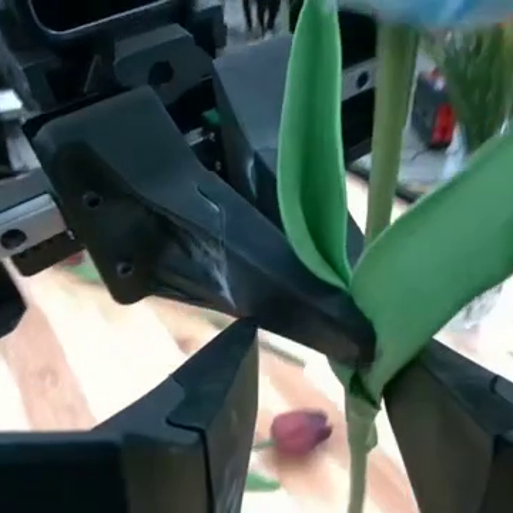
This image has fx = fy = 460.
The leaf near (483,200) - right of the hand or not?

Yep.

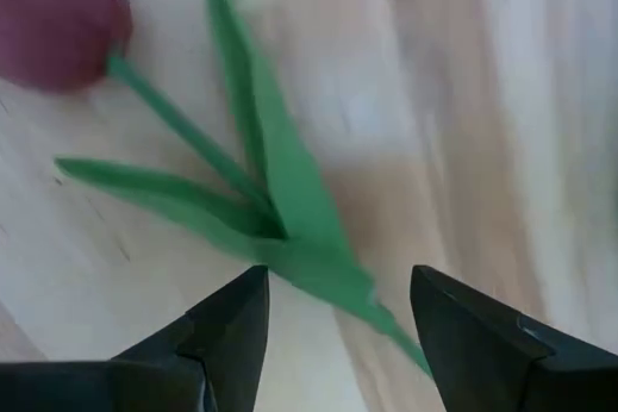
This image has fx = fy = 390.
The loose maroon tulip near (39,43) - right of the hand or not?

Nope.

